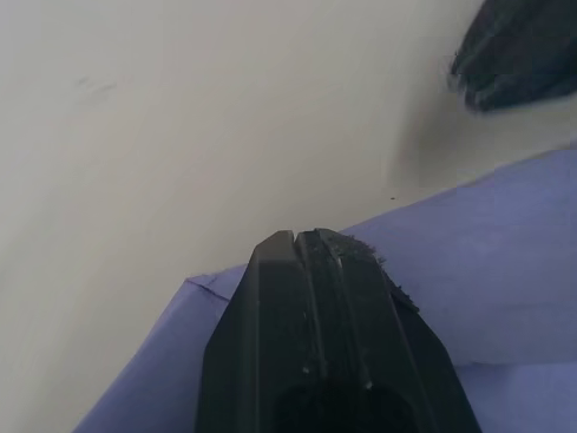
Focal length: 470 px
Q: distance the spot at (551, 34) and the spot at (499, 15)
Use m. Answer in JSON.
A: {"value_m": 0.011}
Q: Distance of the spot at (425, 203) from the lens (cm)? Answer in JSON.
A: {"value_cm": 11.1}
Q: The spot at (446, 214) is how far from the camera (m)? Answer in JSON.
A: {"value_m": 0.102}
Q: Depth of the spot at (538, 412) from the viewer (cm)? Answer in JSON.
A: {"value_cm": 7.8}
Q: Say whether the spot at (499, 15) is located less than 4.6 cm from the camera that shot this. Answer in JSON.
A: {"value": false}
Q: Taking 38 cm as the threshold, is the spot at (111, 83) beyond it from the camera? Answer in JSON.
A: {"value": false}
